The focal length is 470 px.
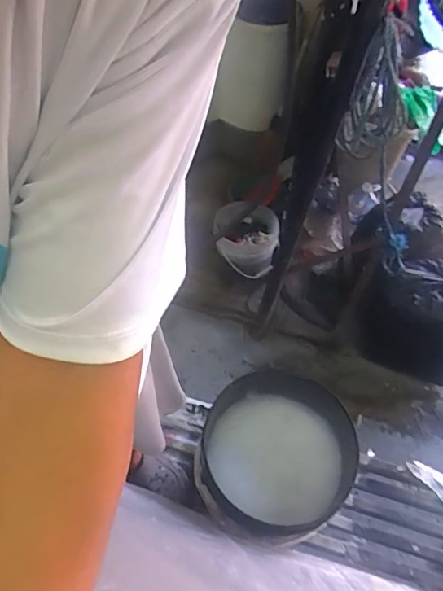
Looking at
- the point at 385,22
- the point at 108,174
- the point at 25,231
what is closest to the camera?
the point at 108,174

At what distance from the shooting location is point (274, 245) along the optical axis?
211.0cm

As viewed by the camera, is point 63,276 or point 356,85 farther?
point 356,85

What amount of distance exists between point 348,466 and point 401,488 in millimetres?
395

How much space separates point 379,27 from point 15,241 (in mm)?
1126

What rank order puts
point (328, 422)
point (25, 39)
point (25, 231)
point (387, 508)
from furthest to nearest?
1. point (387, 508)
2. point (328, 422)
3. point (25, 231)
4. point (25, 39)

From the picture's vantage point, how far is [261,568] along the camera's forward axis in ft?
2.413

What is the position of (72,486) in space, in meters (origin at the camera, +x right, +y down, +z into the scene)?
(-0.078, 0.099, 0.242)

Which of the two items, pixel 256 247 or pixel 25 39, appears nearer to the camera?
pixel 25 39

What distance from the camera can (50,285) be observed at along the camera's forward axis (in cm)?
22.5

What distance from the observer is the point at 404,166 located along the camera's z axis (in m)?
2.635

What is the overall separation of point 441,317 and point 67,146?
72.39 inches

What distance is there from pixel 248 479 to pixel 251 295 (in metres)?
1.309

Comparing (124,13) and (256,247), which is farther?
(256,247)

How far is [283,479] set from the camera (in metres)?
0.936

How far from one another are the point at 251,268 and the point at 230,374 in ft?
1.663

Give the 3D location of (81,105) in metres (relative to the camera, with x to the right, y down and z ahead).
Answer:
(-0.057, -0.077, 0.190)

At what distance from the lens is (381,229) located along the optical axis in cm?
153.6

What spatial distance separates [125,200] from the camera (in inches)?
8.52

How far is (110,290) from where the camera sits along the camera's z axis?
0.757 ft

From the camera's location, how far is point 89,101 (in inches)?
7.46

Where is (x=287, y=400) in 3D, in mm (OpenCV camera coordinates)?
(140, 225, 996)

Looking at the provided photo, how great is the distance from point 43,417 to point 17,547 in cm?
6.4
